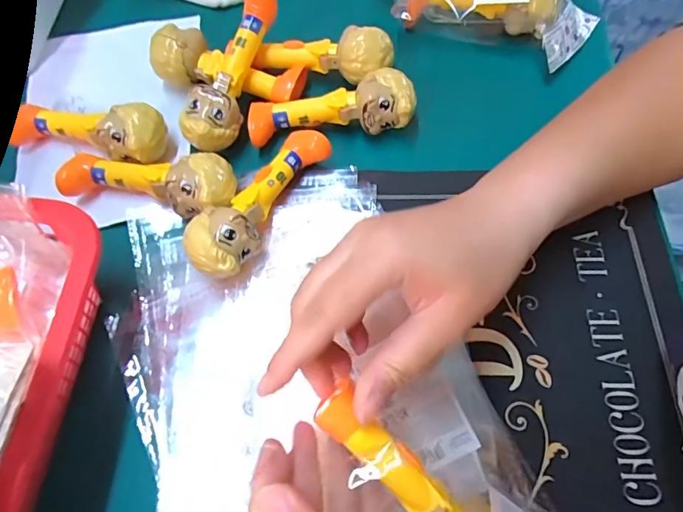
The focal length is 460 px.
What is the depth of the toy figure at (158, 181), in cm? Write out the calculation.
Edge pixels: (55, 186), (237, 186)
True size ≈ 12.7 cm
Size in the image = 237 − 55 = 182 px
Depth = focal length × true size / size in the image = 460 × 12.7 / 182 = 32.1 cm
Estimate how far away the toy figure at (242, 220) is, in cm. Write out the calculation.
Edge pixels: (194, 266), (325, 135)
True size ≈ 12.4 cm
Size in the image = √((325 − 194)² + (266 − 135)²) = 185 px
Depth = focal length × true size / size in the image = 460 × 12.4 / 185 = 30.8 cm
